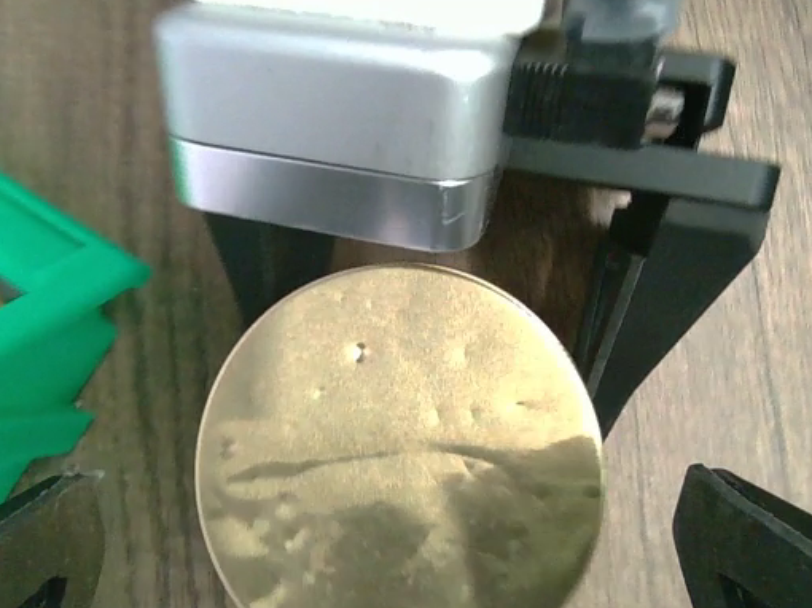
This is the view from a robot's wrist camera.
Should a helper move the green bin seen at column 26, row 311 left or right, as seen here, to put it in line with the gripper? right
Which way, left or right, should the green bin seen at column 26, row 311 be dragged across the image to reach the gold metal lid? right
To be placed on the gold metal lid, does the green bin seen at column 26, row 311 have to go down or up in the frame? down
